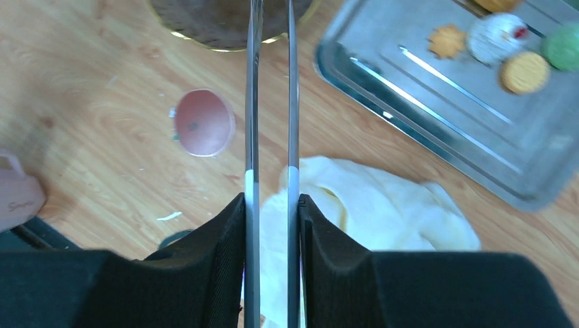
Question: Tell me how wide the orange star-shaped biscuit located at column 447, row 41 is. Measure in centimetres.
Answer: 4.4cm

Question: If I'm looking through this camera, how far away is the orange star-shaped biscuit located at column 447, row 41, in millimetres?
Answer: 361mm

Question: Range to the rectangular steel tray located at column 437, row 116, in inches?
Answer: 14.7in

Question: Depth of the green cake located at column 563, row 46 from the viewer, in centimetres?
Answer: 34.5cm

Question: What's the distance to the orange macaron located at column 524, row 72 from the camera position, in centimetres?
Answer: 35.2cm

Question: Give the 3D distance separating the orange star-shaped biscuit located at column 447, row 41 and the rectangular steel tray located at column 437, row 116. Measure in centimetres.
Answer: 9.2cm

